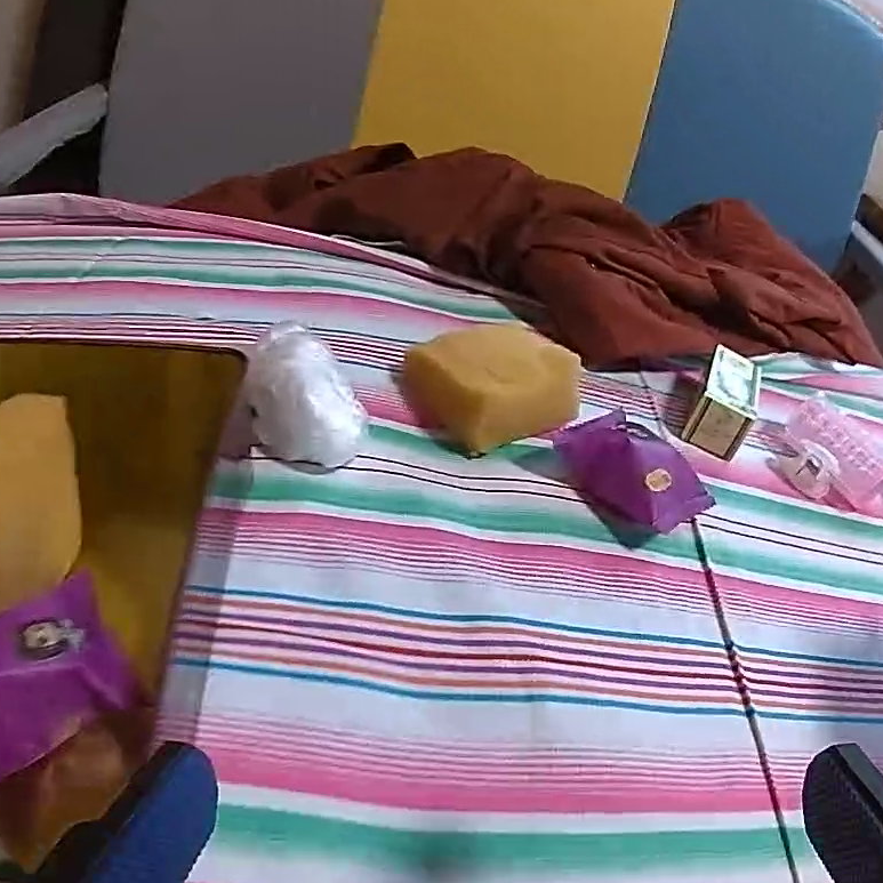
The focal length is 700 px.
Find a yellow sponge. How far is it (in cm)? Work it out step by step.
Position in the image: (490, 382)
Opposite edges: (416, 409), (575, 355)
Span in pixels = √((575 - 416)² + (409 - 355)²) = 168 px
Actual span ≈ 7.8 cm
Depth = focal length · actual span / span in pixels = 700 · 7.8 / 168 = 32.5 cm
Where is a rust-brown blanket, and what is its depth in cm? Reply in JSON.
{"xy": [629, 289], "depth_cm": 39.8}
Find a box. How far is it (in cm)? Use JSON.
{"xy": [725, 414], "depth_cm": 34.9}
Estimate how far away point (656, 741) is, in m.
0.226
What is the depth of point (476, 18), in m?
0.733
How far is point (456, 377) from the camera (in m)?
0.301
